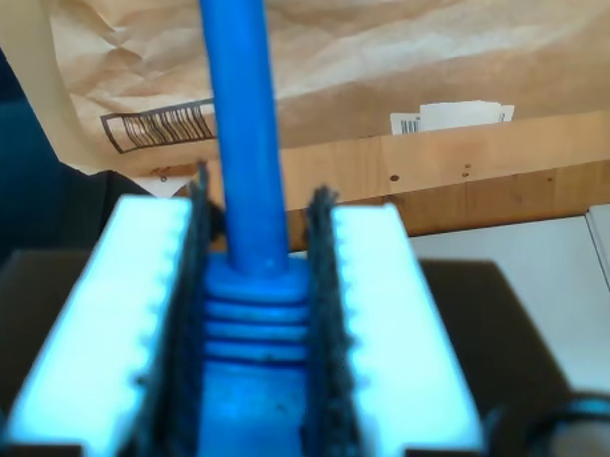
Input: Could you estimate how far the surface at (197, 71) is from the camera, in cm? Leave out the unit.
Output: 49.6
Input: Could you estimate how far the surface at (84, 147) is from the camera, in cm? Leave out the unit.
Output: 54.8
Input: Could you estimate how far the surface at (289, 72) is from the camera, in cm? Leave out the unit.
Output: 49.5
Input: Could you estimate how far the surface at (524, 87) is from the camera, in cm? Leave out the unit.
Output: 50.4
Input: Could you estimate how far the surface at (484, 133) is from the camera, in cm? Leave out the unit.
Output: 68.9
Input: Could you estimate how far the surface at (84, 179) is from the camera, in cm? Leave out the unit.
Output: 128.3
